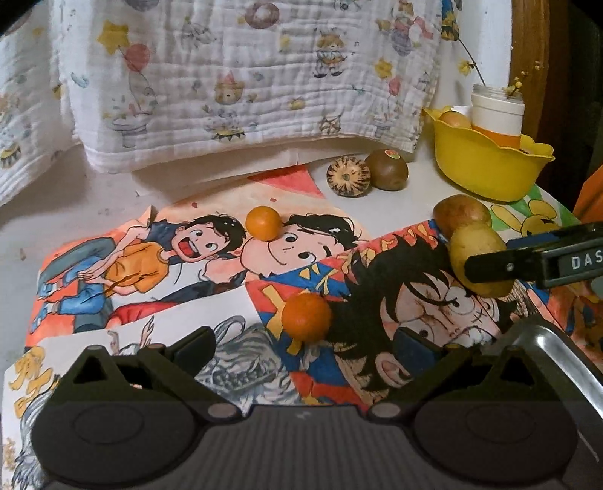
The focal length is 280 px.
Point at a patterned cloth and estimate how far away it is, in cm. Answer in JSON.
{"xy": [245, 75], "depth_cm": 22.8}
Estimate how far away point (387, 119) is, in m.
0.33
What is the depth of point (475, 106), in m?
0.29
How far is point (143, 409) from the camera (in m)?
0.05
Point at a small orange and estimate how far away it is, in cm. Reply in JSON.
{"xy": [305, 317], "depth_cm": 17.3}
